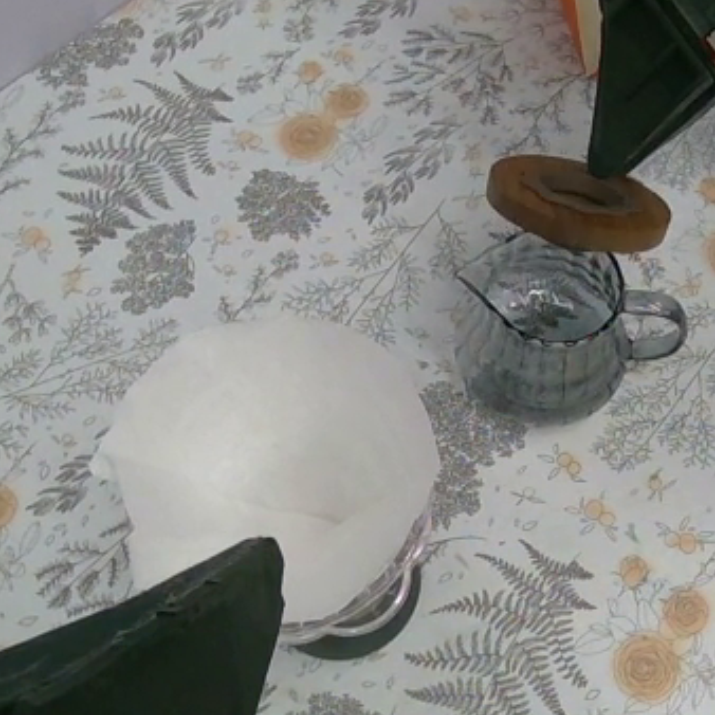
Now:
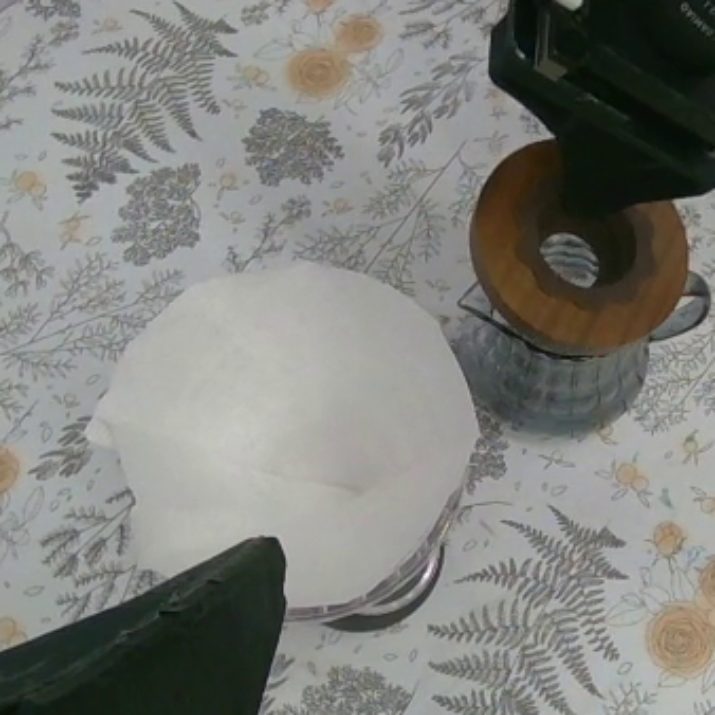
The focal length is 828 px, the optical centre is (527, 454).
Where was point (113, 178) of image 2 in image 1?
[113, 233]
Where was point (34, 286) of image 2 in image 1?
[37, 333]
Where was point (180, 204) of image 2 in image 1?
[176, 257]
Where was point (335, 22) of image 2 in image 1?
[324, 91]
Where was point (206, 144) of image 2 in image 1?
[201, 203]
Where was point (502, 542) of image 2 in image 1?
[476, 575]
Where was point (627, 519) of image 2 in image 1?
[594, 552]
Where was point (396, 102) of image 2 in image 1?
[380, 164]
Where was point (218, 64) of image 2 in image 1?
[215, 129]
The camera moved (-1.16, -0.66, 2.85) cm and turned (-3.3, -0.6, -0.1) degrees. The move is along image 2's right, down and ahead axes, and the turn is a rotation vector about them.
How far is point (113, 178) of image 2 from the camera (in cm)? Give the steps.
Match in image 1: (113, 233)
Lens distortion: small
With the camera's turn undone = (113, 233) rotated by (3.3, 0.6, 0.1) degrees = (117, 182)
Shift in x = 117 - 113 = 4 px, too small to triangulate
Depth: about 50.9 cm
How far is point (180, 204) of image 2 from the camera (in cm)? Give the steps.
Match in image 1: (176, 257)
Lens distortion: small
With the camera's turn undone = (176, 257) rotated by (3.3, 0.6, 0.1) degrees = (181, 206)
Shift in y = 206 - 204 = 2 px, too small to triangulate
Depth: about 50.8 cm
